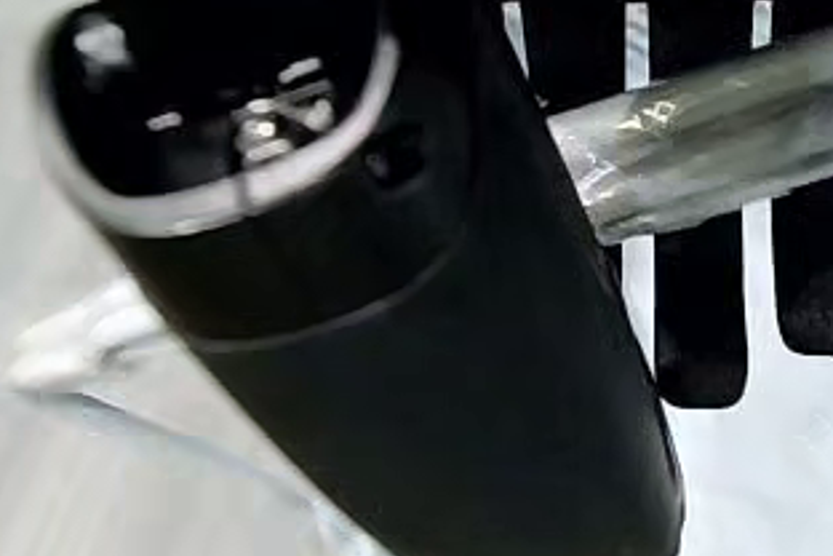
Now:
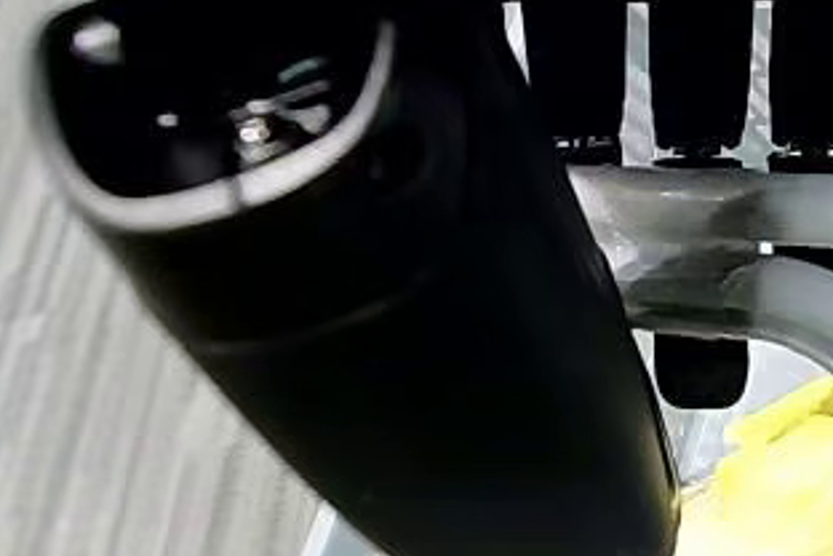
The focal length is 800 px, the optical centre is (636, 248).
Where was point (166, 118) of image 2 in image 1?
on the gripper
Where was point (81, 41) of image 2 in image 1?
on the gripper
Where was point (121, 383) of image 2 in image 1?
hidden
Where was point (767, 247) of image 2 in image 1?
moved
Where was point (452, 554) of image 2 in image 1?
on the gripper
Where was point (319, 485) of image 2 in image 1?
on the gripper
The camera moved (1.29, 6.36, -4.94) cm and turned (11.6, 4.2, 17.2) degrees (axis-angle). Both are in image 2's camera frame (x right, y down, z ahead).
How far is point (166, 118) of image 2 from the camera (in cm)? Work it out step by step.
In image 1: it moves with the camera, so can't triangulate
Depth ≈ 5.9 cm
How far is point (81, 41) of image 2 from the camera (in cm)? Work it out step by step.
In image 1: it moves with the camera, so can't triangulate
Depth ≈ 6.1 cm
